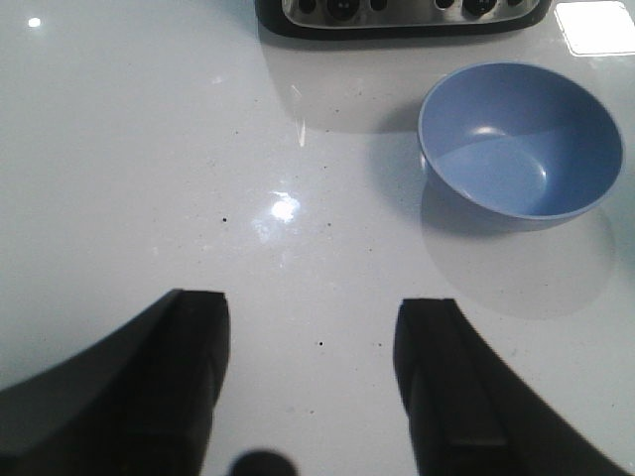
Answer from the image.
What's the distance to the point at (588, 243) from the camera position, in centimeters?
about 34.6 centimeters
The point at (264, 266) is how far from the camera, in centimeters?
about 34.1 centimeters
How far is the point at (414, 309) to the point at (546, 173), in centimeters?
about 31.2 centimeters
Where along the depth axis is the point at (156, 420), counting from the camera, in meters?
about 0.077 meters
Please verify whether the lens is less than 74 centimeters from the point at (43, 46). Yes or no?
yes
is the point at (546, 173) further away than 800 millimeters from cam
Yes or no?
no
